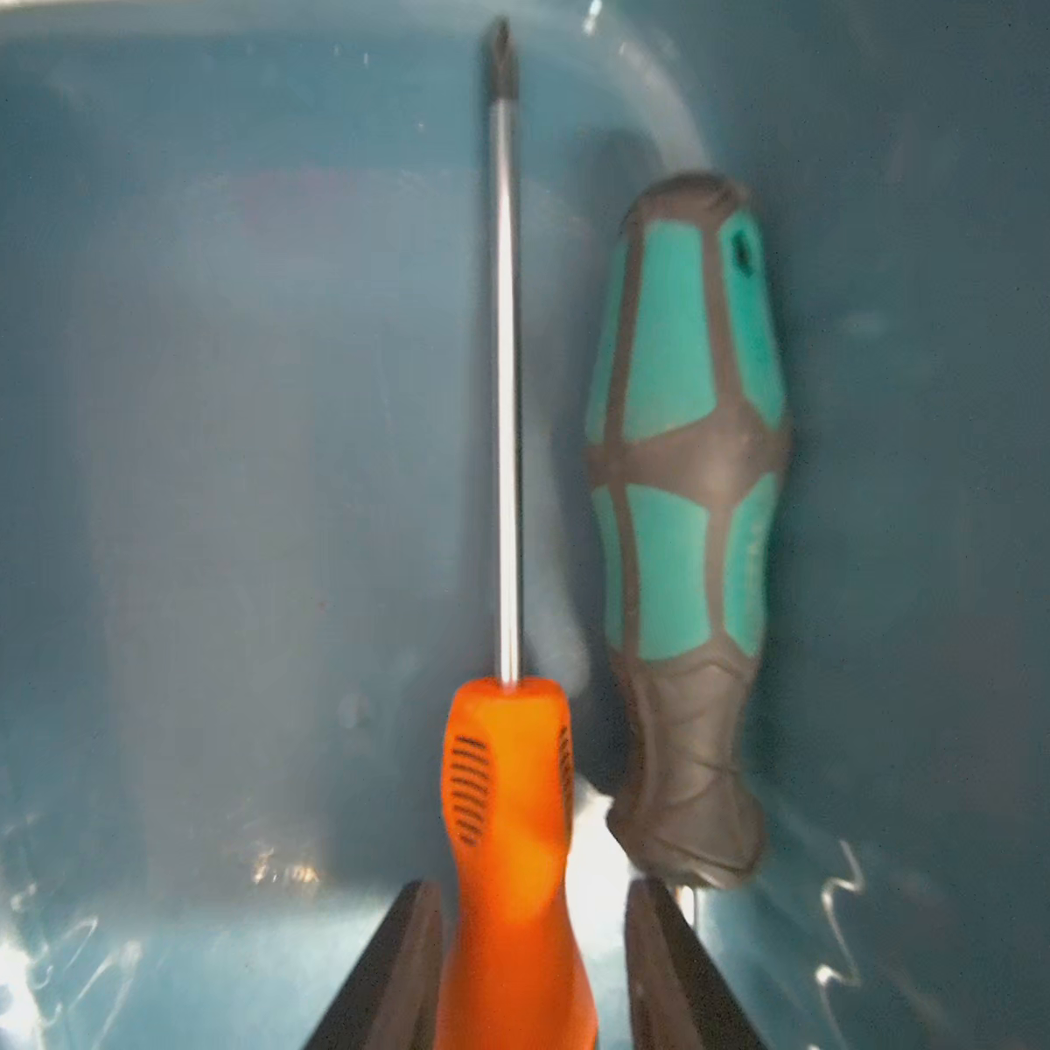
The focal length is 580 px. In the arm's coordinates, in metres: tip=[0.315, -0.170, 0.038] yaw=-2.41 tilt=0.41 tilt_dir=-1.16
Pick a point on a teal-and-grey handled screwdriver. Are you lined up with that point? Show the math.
Teal-and-grey handled screwdriver: pixel (686, 510)
Where the gripper would land: (501, 891)
Error right in the image ≈ 0.025 m
Error up in the image ≈ 0.057 m
Image right, in the arm's axes = (cos(yaw), sin(yaw)) = (cos(-2.41), sin(-2.41)) = (-0.744, -0.668)
Image up, in the arm's axes = (-sin(yaw), cos(yaw)) = (0.668, -0.744)
Move = error right * image right + error up * image up = 0.025 * (-0.744, -0.668) + 0.057 * (0.668, -0.744) = (0.019, -0.059) m
Goal = tip + move = (0.315, -0.170) + (0.019, -0.059) = (0.334, -0.229) m
Length of the move = sqrt(0.019^2 + (-0.059)^2) = 0.062 m
Lined up (within 0.02 m)? 0.062 >= 0.02, so no
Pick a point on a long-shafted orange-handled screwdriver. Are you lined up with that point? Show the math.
Long-shafted orange-handled screwdriver: pixel (513, 800)
Where the gripper would land: (501, 891)
Error right in the image ≈ 0.001 m
Error up in the image ≈ 0.016 m
Image right, in the arm's axes = (cos(yaw), sin(yaw)) = (cos(-2.41), sin(-2.41)) = (-0.744, -0.668)
Image up, in the arm's axes = (-sin(yaw), cos(yaw)) = (0.668, -0.744)
Move = error right * image right + error up * image up = 0.001 * (-0.744, -0.668) + 0.016 * (0.668, -0.744) = (0.010, -0.013) m
Goal = tip + move = (0.315, -0.170) + (0.010, -0.013) = (0.325, -0.183) m
Length of the move = sqrt(0.010^2 + (-0.013)^2) = 0.016 m
Lined up (within 0.02 m)? 0.016 < 0.02, so yes
